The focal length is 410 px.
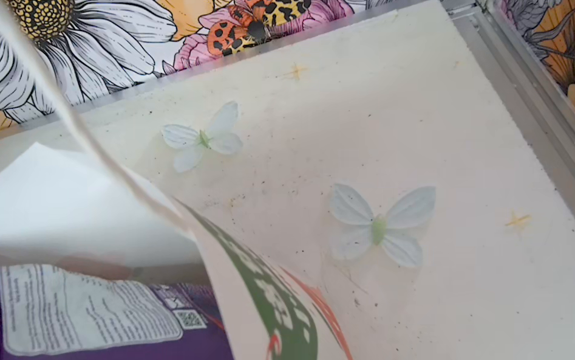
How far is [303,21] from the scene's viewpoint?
0.621m

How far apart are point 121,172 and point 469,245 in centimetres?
35.0

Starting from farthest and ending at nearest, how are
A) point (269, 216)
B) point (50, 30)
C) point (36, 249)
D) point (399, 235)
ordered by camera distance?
point (50, 30) > point (269, 216) > point (399, 235) > point (36, 249)

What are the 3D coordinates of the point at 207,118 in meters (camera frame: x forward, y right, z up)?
(0.546, -0.108, 0.073)

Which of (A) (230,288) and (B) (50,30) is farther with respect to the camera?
(B) (50,30)

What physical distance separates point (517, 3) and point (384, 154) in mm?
274

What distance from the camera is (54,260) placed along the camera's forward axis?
172 mm

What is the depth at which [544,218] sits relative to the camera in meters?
0.396

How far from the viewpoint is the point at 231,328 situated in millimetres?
94

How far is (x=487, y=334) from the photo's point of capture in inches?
13.56

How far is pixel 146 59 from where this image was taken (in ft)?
1.999

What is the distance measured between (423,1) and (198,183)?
1.323ft

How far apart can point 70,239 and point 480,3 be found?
623 millimetres

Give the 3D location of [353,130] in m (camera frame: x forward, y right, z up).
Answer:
(0.493, 0.076, 0.052)

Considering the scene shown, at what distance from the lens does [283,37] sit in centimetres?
62.9

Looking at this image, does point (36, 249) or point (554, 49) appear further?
point (554, 49)

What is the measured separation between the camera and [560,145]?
1.514ft
